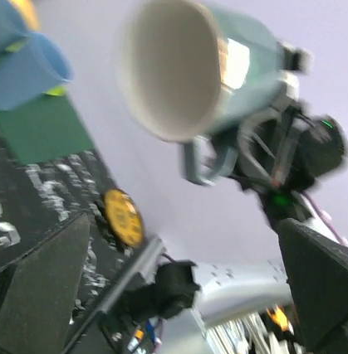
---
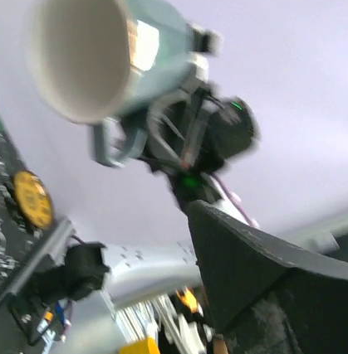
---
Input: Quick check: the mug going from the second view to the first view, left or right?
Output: right
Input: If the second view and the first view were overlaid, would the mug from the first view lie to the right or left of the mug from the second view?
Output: right
